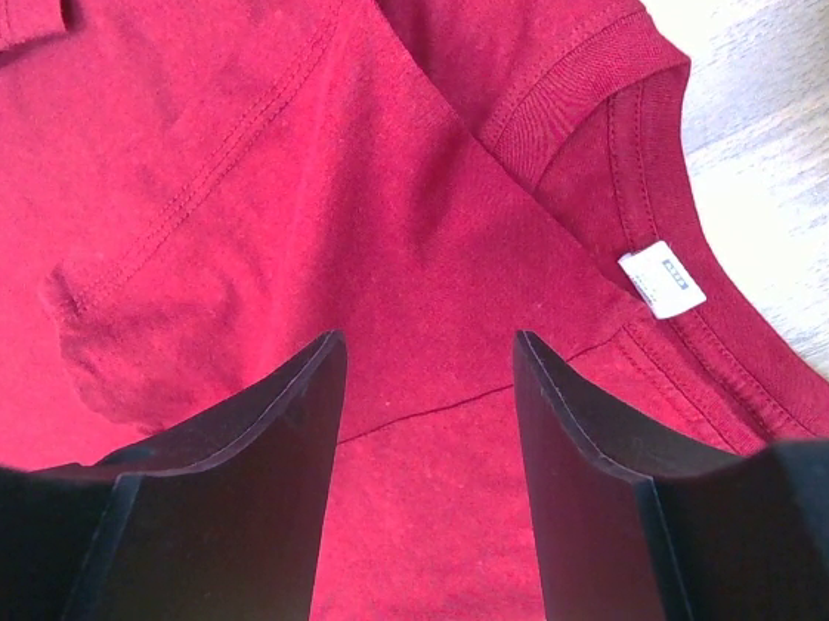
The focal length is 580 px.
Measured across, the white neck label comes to 1.6cm.
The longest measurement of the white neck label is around 2.4cm.
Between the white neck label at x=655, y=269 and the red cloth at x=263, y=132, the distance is 14.6cm.
